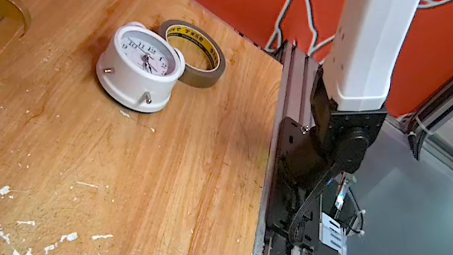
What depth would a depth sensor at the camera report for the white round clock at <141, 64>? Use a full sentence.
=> The camera's distance to the white round clock at <141, 64> comes out to 484 mm.
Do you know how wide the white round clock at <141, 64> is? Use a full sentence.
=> The white round clock at <141, 64> is approximately 78 mm in width.
